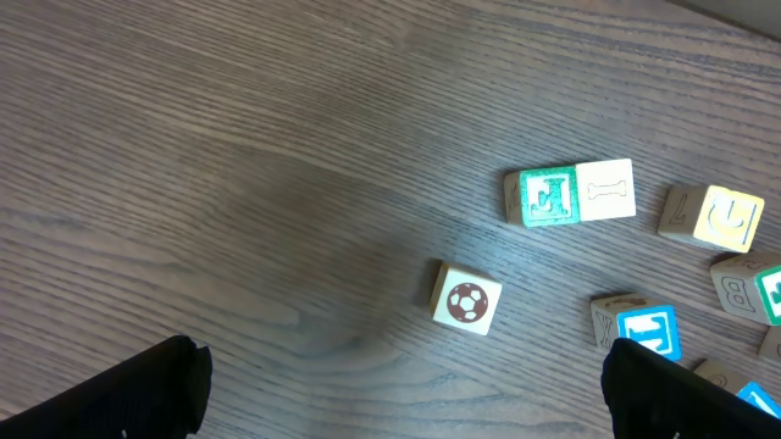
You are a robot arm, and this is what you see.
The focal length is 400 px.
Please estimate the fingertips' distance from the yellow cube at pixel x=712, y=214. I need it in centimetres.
The straight-line distance between the gripper tips and the yellow cube at pixel x=712, y=214 is 21 cm.
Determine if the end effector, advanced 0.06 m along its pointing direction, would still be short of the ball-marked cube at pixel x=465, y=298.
Yep
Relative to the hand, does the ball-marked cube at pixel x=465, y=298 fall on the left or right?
For alignment with the ball-marked cube at pixel x=465, y=298, the direction of travel is right.
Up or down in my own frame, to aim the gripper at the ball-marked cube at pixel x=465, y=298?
In the gripper frame, pointing straight at the ball-marked cube at pixel x=465, y=298 requires the gripper to move down.
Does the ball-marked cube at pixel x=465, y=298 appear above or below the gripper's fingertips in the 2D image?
In the 2D image, the ball-marked cube at pixel x=465, y=298 is above the gripper's fingertips.
